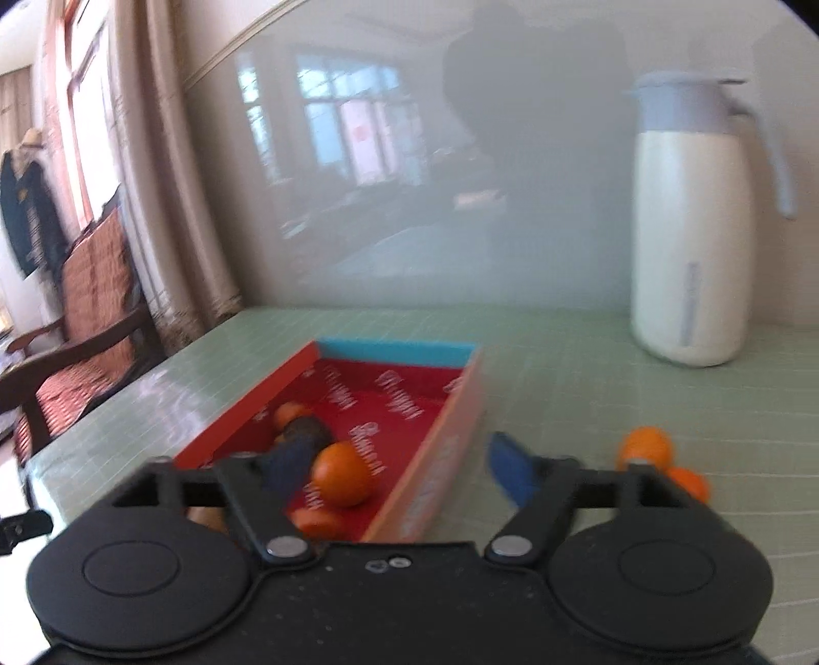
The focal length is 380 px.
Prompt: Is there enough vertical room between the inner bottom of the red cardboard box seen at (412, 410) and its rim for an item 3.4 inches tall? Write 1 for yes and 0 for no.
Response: 0

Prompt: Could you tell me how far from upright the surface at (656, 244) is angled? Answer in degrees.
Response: 3 degrees

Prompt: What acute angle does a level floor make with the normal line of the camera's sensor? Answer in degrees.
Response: 25 degrees

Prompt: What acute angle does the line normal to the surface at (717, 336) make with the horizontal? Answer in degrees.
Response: 3 degrees

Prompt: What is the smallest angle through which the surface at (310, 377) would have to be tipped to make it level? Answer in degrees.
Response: 85 degrees

